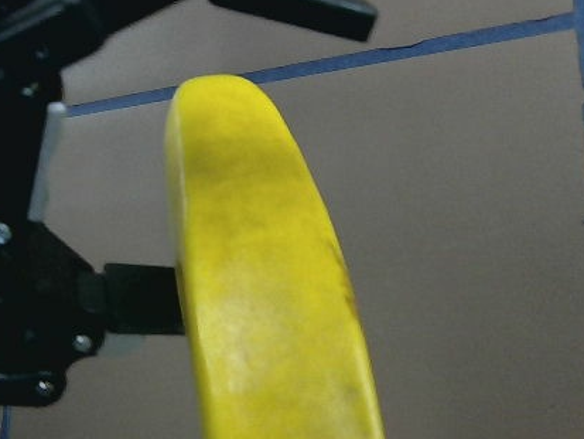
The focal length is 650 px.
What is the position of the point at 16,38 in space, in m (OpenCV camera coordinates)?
(-0.055, -0.036, 0.125)

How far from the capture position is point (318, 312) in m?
0.132

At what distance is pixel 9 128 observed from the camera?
0.450 ft

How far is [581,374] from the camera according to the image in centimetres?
33.4

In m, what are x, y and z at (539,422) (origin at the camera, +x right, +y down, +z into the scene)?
(0.121, 0.100, 0.337)

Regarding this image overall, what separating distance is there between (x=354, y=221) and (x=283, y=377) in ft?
0.901

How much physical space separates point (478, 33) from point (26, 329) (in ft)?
1.028

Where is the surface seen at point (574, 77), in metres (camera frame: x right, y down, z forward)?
(0.150, -0.076, 0.361)

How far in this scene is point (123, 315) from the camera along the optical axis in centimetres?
17.8

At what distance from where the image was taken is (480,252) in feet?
1.192

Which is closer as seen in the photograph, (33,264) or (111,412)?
(33,264)

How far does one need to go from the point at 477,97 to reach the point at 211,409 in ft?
0.995

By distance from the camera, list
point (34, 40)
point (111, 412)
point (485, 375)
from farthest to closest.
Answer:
point (111, 412), point (485, 375), point (34, 40)

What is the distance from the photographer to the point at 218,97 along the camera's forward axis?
164mm

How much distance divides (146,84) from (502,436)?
1.089ft

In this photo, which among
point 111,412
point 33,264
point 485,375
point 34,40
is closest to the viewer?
point 34,40

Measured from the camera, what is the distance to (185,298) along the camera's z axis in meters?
0.135

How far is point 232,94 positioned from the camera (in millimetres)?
166

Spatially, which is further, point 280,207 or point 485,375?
point 485,375

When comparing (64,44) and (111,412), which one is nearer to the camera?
(64,44)

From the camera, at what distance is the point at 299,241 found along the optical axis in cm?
14.0

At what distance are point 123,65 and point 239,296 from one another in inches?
16.01

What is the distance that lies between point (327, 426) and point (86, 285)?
0.086 meters
